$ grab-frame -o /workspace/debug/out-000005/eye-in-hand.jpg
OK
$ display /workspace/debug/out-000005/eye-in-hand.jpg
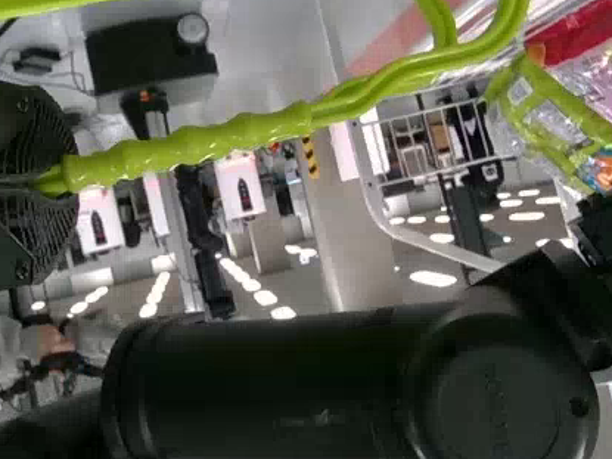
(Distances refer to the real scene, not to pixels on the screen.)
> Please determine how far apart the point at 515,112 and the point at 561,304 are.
423 millimeters
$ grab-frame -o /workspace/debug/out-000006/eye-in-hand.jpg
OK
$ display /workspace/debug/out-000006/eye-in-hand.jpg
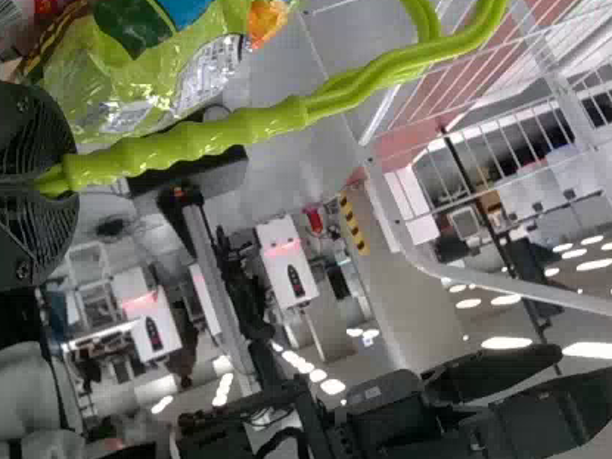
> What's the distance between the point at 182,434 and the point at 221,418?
26 millimeters
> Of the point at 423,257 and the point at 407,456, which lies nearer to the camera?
The point at 407,456
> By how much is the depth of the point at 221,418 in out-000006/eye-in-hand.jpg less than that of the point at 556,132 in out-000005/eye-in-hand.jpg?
244 millimeters
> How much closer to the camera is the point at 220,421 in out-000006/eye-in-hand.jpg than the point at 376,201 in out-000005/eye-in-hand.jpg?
323 millimeters
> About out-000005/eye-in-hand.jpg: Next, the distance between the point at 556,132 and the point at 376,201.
205 millimeters
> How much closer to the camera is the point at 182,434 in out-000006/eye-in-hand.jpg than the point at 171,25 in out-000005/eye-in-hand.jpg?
2158 millimeters
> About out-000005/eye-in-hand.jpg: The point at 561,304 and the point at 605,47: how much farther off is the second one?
169 millimeters
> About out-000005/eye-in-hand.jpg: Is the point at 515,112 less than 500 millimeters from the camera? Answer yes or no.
No
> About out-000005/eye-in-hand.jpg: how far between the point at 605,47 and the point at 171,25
2381 millimeters
